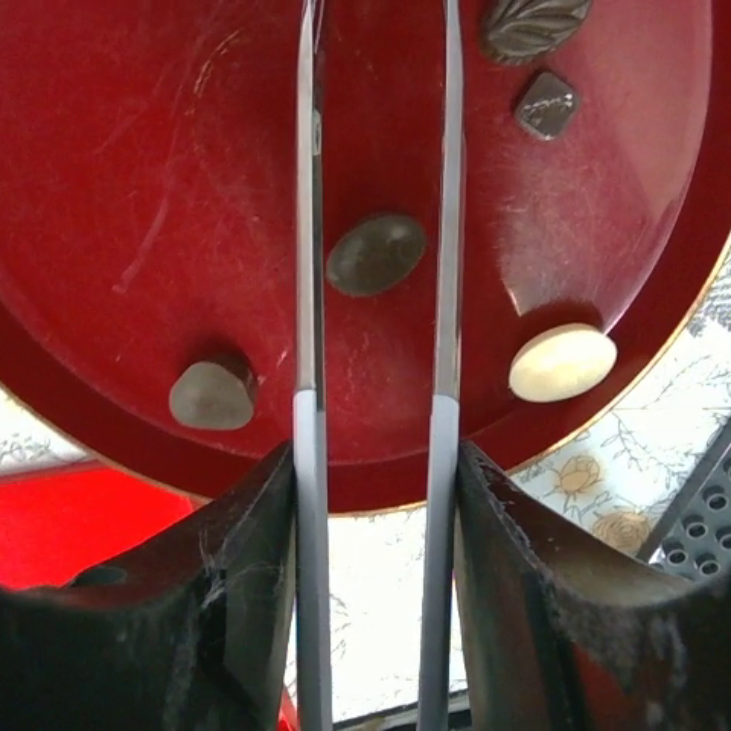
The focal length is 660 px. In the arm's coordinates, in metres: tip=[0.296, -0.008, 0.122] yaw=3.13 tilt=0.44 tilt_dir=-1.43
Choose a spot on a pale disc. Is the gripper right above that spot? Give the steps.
Pale disc: pixel (562, 364)
Spot straight below the gripper: (400, 293)
Gap right in the picture ≈ 0.060 m
Gap up in the picture ≈ -0.021 m
Picture right, in the arm's axes = (cos(yaw), sin(yaw)) = (cos(3.13), sin(3.13)) = (-1.000, 0.012)
Picture up, in the arm's axes = (-sin(yaw), cos(yaw)) = (-0.012, -1.000)
Move = gap right × picture right + gap up × picture up = 0.060 × (-1.000, 0.012) + (-0.021) × (-0.012, -1.000) = (-0.060, 0.022) m
Target = tip + move = (0.296, -0.008) + (-0.060, 0.022) = (0.236, 0.014) m
Length of the move = √((-0.060)² + 0.022²) = 0.064 m
Lined up (within 0.02 m)? 0.064 ≥ 0.02, so no
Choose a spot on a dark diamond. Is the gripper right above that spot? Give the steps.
Dark diamond: pixel (547, 104)
Spot straight below the gripper: (400, 293)
Gap right in the picture ≈ 0.048 m
Gap up in the picture ≈ 0.068 m
Picture right, in the arm's axes = (cos(yaw), sin(yaw)) = (cos(3.13), sin(3.13)) = (-1.000, 0.012)
Picture up, in the arm's axes = (-sin(yaw), cos(yaw)) = (-0.012, -1.000)
Move = gap right × picture right + gap up × picture up = 0.048 × (-1.000, 0.012) + 0.068 × (-0.012, -1.000) = (-0.049, -0.067) m
Target = tip + move = (0.296, -0.008) + (-0.049, -0.067) = (0.247, -0.075) m
Length of the move = √((-0.049)² + (-0.067)²) = 0.083 m
Lined up (within 0.02 m)? 0.083 ≥ 0.02, so no
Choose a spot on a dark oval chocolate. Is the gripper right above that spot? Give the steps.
Dark oval chocolate: pixel (376, 255)
Spot straight below the gripper: (400, 293)
Gap right in the picture ≈ -0.008 m
Gap up in the picture ≈ 0.020 m
Picture right, in the arm's axes = (cos(yaw), sin(yaw)) = (cos(3.13), sin(3.13)) = (-1.000, 0.012)
Picture up, in the arm's axes = (-sin(yaw), cos(yaw)) = (-0.012, -1.000)
Move = gap right × picture right + gap up × picture up = -0.008 × (-1.000, 0.012) + 0.020 × (-0.012, -1.000) = (0.008, -0.020) m
Target = tip + move = (0.296, -0.008) + (0.008, -0.020) = (0.304, -0.028) m
Length of the move = √(0.008² + (-0.020)²) = 0.022 m
Lined up (within 0.02 m)? 0.022 ≥ 0.02, so no
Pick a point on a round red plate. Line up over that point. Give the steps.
Round red plate: pixel (32, 229)
Spot straight below the gripper: (400, 293)
Gap right in the picture ≈ -0.142 m
Gap up in the picture ≈ 0.024 m
Picture right, in the arm's axes = (cos(yaw), sin(yaw)) = (cos(3.13), sin(3.13)) = (-1.000, 0.012)
Picture up, in the arm's axes = (-sin(yaw), cos(yaw)) = (-0.012, -1.000)
Move = gap right × picture right + gap up × picture up = -0.142 × (-1.000, 0.012) + 0.024 × (-0.012, -1.000) = (0.142, -0.026) m
Target = tip + move = (0.296, -0.008) + (0.142, -0.026) = (0.438, -0.034) m
Length of the move = √(0.142² + (-0.026)²) = 0.144 m
Lined up before moving (within 0.02 m)? 0.144 ≥ 0.02, so no
